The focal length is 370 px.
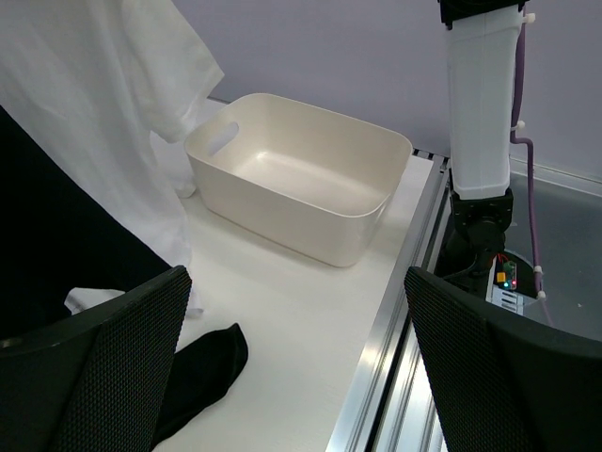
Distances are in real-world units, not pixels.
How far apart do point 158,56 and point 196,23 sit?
19.16 inches

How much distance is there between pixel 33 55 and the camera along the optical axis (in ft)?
1.260

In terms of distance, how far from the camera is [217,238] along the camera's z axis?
54.7 cm

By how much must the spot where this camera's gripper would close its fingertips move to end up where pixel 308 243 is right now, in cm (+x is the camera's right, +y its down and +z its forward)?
(1.0, 0.0, 34.5)

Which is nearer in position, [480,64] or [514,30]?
[514,30]

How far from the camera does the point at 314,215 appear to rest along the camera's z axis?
0.441 metres

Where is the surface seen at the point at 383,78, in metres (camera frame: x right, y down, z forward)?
(0.157, -0.292, 0.708)

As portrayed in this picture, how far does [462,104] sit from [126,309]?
34.4cm

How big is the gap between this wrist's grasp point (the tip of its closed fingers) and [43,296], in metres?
0.253

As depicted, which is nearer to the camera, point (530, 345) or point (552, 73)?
point (530, 345)

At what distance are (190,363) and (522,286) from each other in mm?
444

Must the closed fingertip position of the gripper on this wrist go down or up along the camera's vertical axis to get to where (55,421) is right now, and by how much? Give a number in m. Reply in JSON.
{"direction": "down", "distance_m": 0.017}

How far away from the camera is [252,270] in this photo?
0.509 m

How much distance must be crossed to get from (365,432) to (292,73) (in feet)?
2.265

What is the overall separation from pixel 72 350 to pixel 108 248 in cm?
20.6

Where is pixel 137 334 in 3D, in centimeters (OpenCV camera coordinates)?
(-4.6, 2.9, 10.2)

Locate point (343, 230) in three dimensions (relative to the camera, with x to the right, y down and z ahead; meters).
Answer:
(0.050, 0.001, 0.441)

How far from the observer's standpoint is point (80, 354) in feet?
0.248

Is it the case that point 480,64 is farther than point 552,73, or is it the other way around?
point 552,73

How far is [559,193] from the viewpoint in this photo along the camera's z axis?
2.079 ft

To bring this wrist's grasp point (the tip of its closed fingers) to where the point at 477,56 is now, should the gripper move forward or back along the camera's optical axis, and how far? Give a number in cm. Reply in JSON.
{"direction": "forward", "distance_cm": 16.0}

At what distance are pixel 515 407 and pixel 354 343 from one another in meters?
0.381

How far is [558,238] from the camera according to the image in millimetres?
561

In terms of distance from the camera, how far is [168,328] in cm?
12.6

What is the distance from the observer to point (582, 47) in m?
0.543

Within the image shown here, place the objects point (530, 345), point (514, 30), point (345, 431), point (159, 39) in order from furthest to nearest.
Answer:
1. point (159, 39)
2. point (345, 431)
3. point (514, 30)
4. point (530, 345)

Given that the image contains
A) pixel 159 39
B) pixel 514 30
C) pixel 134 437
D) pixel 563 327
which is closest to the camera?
pixel 134 437
